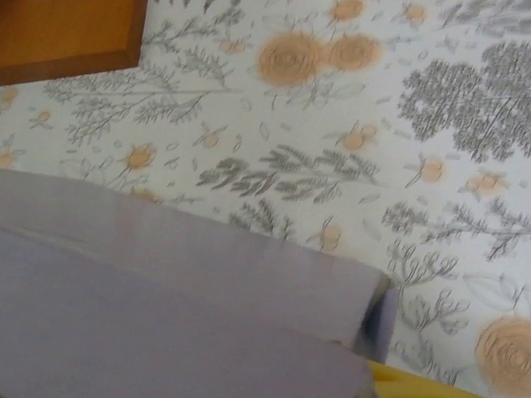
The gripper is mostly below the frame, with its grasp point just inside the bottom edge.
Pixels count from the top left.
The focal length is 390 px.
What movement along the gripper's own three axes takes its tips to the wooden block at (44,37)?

0.167 m to the left, 0.083 m up and 0.245 m forward

